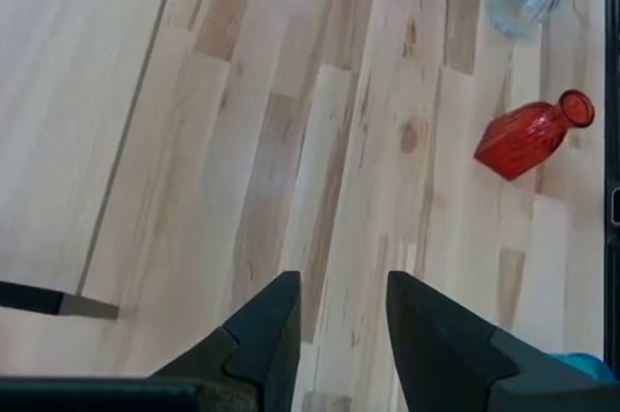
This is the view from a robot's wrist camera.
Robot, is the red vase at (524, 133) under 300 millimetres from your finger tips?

no

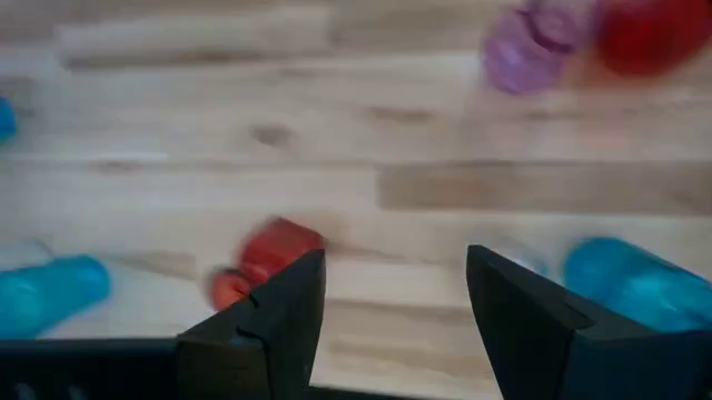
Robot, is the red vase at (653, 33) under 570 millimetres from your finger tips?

yes

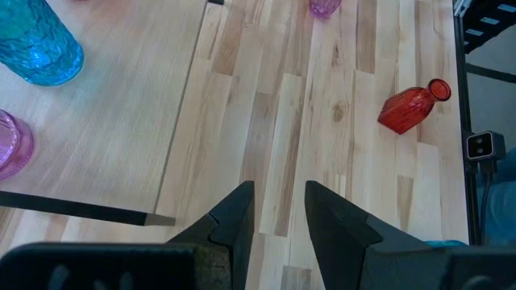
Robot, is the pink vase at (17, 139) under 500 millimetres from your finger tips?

yes

